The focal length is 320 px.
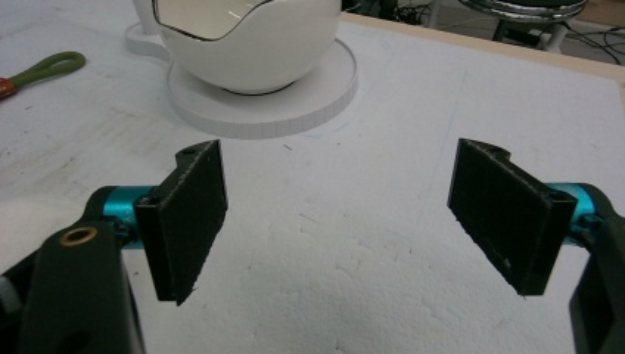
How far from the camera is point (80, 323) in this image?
4.6 cm

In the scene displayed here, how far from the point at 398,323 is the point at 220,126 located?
17.5 centimetres

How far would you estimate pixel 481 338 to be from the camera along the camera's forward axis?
0.145 m

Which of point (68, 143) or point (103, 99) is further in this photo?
point (103, 99)

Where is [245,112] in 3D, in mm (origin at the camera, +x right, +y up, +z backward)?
(-50, 47, -239)

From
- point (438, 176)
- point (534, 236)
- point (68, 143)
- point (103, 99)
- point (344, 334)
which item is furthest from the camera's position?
point (103, 99)

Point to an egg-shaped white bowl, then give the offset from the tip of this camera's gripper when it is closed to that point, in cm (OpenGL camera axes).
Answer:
(246,44), offset (-4.8, 8.6, -8.1)

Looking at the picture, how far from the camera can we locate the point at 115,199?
3.23 inches

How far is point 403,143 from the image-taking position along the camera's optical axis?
234 millimetres

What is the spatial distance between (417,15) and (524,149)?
1968mm

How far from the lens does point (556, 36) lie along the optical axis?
59.58 inches

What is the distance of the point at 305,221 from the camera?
0.189 meters

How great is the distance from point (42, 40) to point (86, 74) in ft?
0.366

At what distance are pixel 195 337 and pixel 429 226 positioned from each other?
13.6 centimetres

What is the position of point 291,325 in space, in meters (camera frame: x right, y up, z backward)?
(-0.010, -0.070, -0.150)

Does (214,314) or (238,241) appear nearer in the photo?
(214,314)

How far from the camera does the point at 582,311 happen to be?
2.67 inches

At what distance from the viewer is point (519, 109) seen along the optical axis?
26.0cm
